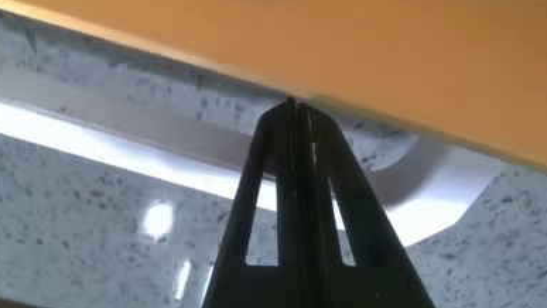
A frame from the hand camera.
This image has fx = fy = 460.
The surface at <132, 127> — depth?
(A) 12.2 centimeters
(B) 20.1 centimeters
A
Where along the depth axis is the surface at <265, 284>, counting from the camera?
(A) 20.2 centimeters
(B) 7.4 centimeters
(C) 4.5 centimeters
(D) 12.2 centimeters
B
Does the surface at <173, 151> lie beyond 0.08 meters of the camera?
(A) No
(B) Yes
B
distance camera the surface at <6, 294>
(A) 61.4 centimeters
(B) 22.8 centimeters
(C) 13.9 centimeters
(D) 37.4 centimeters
B
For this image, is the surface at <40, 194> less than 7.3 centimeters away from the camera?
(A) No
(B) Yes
A
